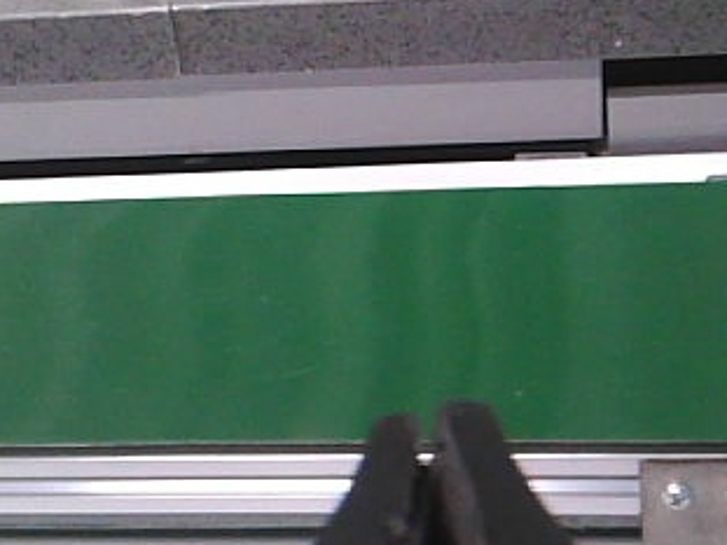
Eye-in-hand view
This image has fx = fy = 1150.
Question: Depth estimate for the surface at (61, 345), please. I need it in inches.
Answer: 14.6 in.

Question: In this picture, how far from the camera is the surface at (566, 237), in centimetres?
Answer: 39.2 cm.

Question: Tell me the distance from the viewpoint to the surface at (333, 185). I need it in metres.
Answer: 0.615 m.

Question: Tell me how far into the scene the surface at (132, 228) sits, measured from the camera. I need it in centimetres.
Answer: 43.4 cm.

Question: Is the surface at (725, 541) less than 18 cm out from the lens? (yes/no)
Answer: No.

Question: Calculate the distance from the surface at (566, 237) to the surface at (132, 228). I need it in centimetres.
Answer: 16.1 cm.

